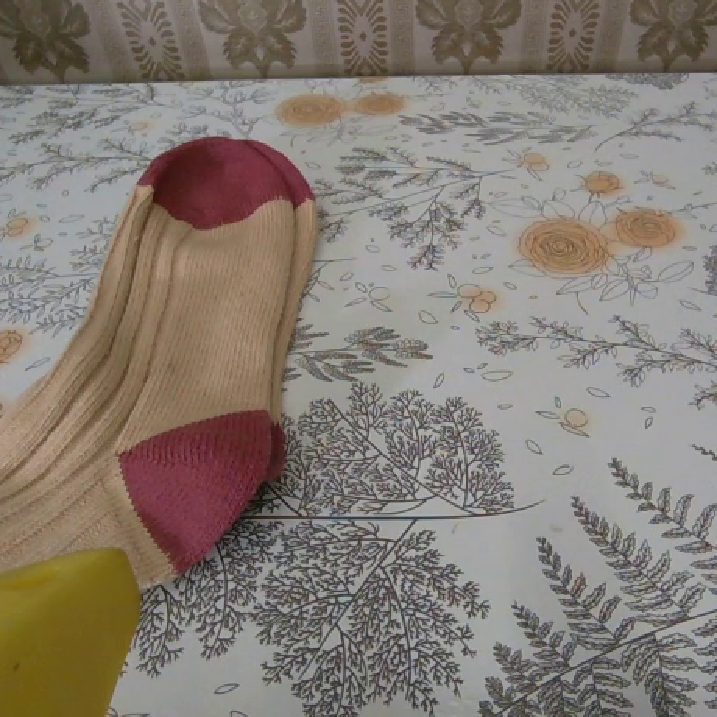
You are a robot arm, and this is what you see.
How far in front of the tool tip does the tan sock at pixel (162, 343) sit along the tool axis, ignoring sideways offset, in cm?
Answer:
Approx. 13.1 centimeters.
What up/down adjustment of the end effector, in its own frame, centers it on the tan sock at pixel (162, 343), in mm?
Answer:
Down 22 millimeters.
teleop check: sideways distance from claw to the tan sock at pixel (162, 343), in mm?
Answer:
Left 98 millimeters.
